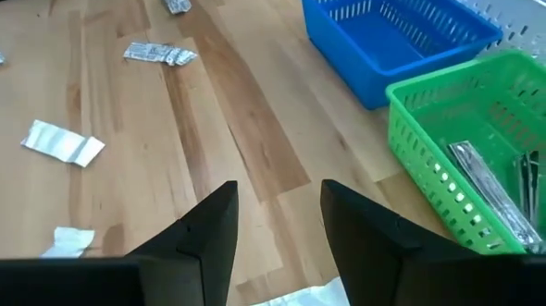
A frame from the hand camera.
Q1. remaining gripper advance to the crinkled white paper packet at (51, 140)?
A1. 0.162 metres

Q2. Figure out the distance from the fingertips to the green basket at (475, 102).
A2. 0.222 metres

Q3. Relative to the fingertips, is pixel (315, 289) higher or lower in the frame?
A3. Lower

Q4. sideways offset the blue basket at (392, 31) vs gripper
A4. 0.139 metres right

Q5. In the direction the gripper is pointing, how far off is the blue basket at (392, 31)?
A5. 0.252 metres

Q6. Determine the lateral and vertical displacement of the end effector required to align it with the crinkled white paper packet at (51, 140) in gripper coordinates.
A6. 0.200 metres left, then 0.042 metres down

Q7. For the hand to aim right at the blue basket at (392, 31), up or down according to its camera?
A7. Up

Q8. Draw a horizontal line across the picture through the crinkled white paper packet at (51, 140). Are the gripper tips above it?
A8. No

